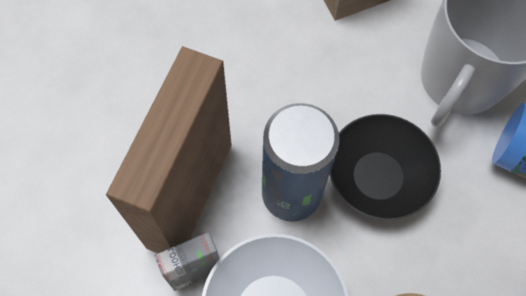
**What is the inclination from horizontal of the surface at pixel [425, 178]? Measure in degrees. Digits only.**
47

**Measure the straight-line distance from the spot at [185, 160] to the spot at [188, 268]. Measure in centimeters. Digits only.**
9.4

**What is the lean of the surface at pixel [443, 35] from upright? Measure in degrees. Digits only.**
1

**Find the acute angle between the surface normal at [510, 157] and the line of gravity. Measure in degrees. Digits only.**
68

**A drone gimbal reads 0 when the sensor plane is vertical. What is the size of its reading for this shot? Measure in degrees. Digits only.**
68

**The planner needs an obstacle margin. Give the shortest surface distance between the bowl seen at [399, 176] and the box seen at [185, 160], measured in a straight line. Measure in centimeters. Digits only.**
8.7

